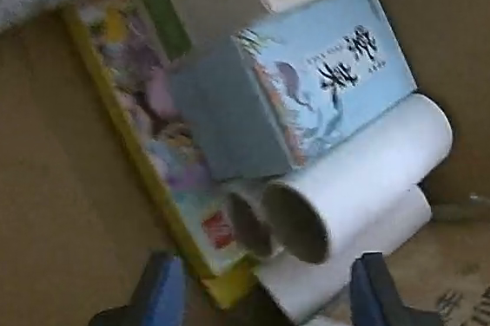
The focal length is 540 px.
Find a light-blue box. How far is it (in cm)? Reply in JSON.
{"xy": [273, 95], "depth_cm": 21.2}
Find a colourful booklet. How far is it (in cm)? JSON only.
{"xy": [109, 29], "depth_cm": 25.0}
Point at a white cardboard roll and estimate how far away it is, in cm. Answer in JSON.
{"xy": [330, 201], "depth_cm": 21.3}
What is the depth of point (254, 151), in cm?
23.1
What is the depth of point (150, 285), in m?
0.098
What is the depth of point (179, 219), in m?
0.259
